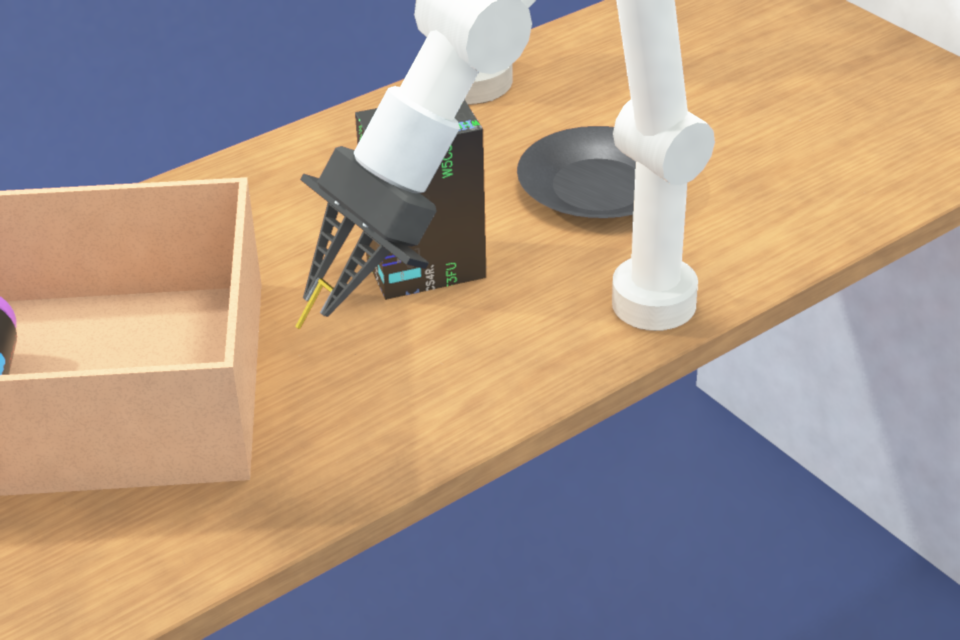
The hex key at x=312, y=299 sits 1.22 m from the camera.
Comparing the plate at x=580, y=173 with the spot at x=406, y=540, the nearer to the camera is the plate at x=580, y=173.
In this image, the depth of the spot at x=169, y=223 is roughly 1.46 m.
The camera is separated from the spot at x=769, y=106 by 1.74 m.
Depth comparison of the spot at x=951, y=443 and the spot at x=86, y=470: the farther is the spot at x=951, y=443.
For the spot at x=202, y=326 versus the spot at x=36, y=417, closer to the camera is the spot at x=36, y=417.
The straight-line distance between the hex key at x=312, y=299 and the spot at x=769, y=106 is 0.72 m.
